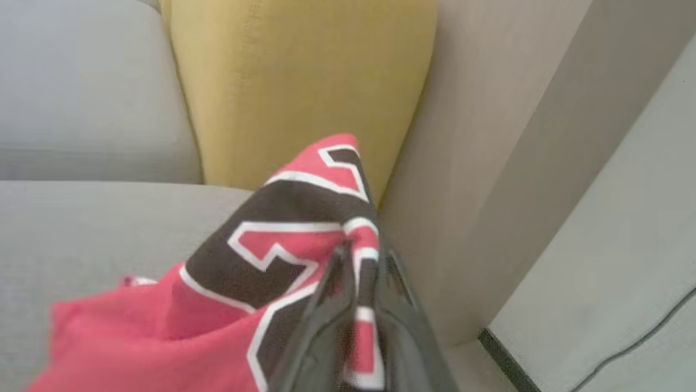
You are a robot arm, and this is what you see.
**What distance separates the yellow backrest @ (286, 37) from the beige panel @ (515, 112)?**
The distance is about 0.291 meters.

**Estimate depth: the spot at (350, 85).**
About 0.510 meters.

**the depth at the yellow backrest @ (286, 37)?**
Approximately 0.454 meters.

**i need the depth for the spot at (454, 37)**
0.515 meters or so.

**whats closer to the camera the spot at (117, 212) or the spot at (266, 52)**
Going with the spot at (117, 212).

